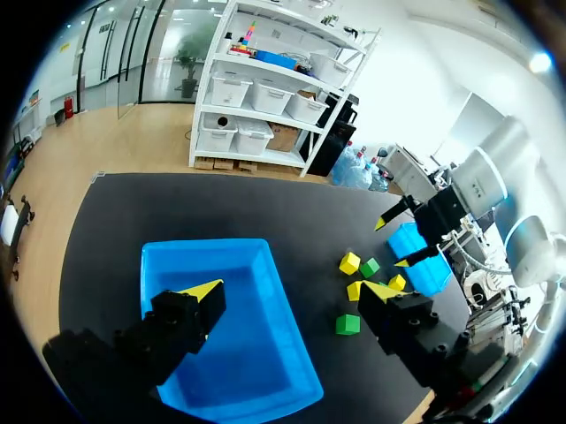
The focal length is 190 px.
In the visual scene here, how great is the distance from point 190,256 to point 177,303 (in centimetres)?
17.8

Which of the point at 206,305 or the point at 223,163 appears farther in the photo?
the point at 223,163

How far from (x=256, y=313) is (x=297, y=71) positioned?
1.56m

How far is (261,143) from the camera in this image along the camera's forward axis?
4.775 ft

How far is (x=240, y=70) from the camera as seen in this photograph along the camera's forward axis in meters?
1.27

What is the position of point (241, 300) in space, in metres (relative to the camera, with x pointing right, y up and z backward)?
(-0.074, -0.126, -0.249)

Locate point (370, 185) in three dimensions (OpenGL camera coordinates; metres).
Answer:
(0.795, 0.312, -1.752)

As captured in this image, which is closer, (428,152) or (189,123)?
(189,123)

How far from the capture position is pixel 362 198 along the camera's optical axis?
1.982 ft

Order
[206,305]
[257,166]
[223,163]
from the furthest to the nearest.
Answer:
[257,166], [223,163], [206,305]

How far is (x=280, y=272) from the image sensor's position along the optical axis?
0.31 m

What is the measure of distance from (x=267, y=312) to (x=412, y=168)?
134.50 inches

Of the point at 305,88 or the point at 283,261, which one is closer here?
the point at 283,261

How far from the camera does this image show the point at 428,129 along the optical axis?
2420 millimetres

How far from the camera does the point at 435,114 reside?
2.18 meters

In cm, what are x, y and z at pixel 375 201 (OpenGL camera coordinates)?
(30.8, 5.2, -63.5)

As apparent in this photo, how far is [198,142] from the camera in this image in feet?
4.33

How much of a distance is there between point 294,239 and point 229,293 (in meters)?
0.17

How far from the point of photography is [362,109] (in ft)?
6.57

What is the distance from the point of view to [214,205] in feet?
1.13

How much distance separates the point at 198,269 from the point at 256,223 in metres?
0.15

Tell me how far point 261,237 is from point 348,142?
70.56 inches

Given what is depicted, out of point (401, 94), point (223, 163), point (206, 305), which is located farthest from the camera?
point (401, 94)
